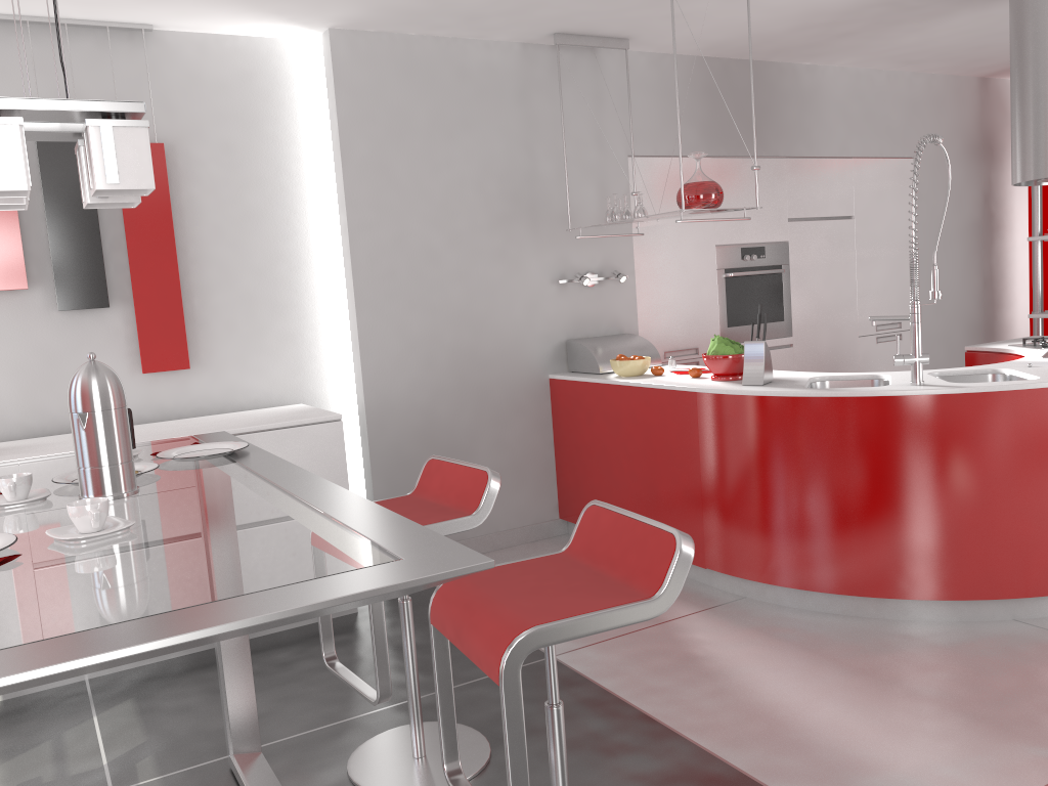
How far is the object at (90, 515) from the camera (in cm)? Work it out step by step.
Endpoints: (66, 508), (109, 508)
Physical size ≈ 6.9 cm
Apparent size = 109 − 66 = 43 px
Focal length ≈ 910 px
Distance = focal length × physical size ÷ apparent size = 910 × 6.9 ÷ 43 = 146.0 cm
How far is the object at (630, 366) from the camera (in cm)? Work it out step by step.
Endpoints: (610, 364), (650, 361)
Physical size ≈ 19.9 cm
Apparent size = √((650 − 610)² + (364 − 361)²) = 40 px
Distance = focal length × physical size ÷ apparent size = 910 × 19.9 ÷ 40 = 452.7 cm
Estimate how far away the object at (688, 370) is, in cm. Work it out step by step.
Endpoints: (670, 370), (709, 370)
Physical size ≈ 19.2 cm
Apparent size = 709 − 670 = 39 px
Distance = focal length × physical size ÷ apparent size = 910 × 19.2 ÷ 39 = 448.0 cm
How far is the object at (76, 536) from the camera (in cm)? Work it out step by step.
Endpoints: (52, 538), (132, 521)
Physical size ≈ 13.2 cm
Apparent size = √((132 − 52)² + (538 − 521)²) = 82 px
Distance = focal length × physical size ÷ apparent size = 910 × 13.2 ÷ 82 = 146.5 cm
